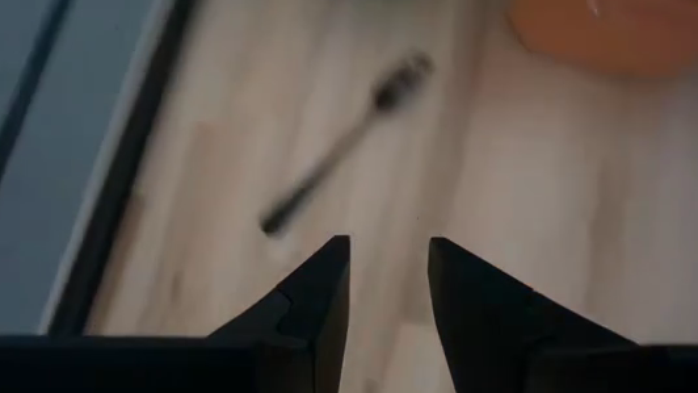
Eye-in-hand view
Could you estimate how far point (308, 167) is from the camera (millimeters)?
around 364 mm

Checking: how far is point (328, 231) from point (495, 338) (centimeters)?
around 28.5 cm

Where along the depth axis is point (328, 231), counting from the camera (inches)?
around 13.8 in

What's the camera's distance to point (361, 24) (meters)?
around 0.384 m

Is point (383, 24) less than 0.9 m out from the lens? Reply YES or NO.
YES

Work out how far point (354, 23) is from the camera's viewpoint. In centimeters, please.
around 38.5 cm

